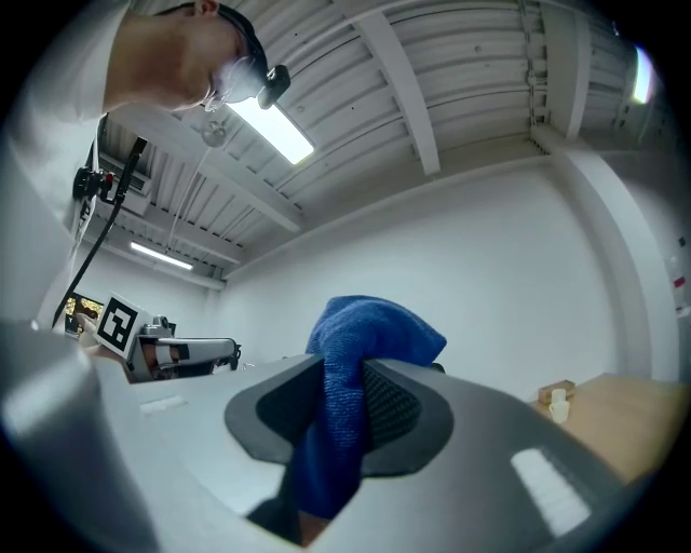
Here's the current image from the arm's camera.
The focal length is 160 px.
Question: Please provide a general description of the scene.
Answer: A gripper holds a blue cloth between its dark fingers in a white-walled room with exposed ceiling beams and bright overhead lights. A person wearing glasses and a head-mounted device leans in at the upper left, and a second gripper device bearing a black-and-white square marker is visible on the left. A wooden table with a few small items stands on the right.

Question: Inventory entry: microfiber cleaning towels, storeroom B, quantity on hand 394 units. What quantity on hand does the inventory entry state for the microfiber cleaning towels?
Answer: The inventory entry states a quantity on hand of 394 units.

Question: Judging from the image, how far is the point at (366, 372) from the blue cloth seen at (367, 331)? Round it.
Answer: 1 inch

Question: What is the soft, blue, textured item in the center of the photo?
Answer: It is a blue cloth that resembles a small towel.

Question: How far away does the point at (390, 409) sit from the point where this was shot? Round it.
Answer: 3 inches

Question: The blue cloth seen at (367, 331) and the point at (272, 386): which one is nearer to the camera?
Answer: the point at (272, 386)

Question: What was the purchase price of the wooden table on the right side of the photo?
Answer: The purchase price of the table cannot be determined from the photo.

